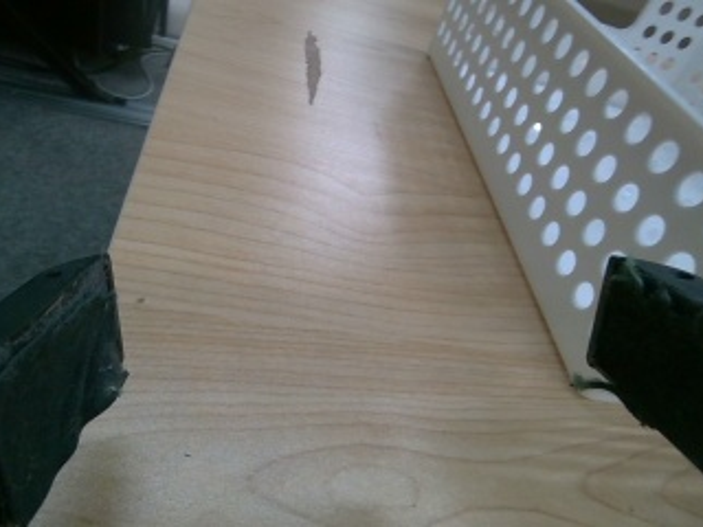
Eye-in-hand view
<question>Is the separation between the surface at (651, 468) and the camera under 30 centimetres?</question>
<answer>yes</answer>
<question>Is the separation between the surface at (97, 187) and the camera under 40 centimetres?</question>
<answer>no</answer>
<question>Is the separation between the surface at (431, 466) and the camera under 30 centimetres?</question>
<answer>yes</answer>
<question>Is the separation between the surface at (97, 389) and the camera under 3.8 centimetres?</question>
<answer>no</answer>
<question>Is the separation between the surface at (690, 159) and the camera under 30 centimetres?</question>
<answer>yes</answer>
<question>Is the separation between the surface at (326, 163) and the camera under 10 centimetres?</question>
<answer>no</answer>
